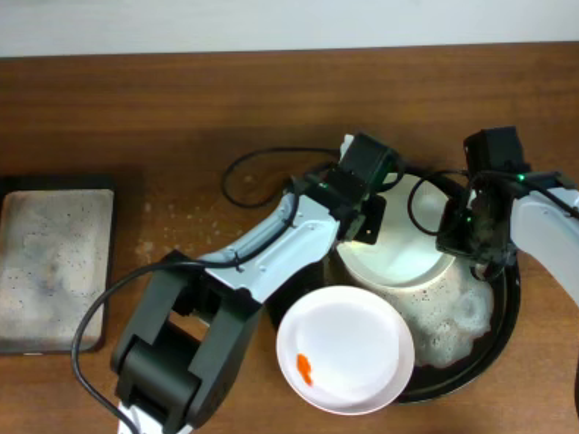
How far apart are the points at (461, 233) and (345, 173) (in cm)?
19.1
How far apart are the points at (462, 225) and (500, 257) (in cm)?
6.3
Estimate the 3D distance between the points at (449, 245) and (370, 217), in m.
0.108
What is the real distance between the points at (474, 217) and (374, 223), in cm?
13.6
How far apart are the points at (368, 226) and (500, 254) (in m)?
0.171
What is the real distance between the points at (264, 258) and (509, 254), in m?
0.394
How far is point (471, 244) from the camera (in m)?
0.832
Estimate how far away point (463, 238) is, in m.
0.843
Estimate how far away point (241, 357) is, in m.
0.555
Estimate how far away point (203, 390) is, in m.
0.532
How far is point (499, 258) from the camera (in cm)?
84.6
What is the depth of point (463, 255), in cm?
86.0
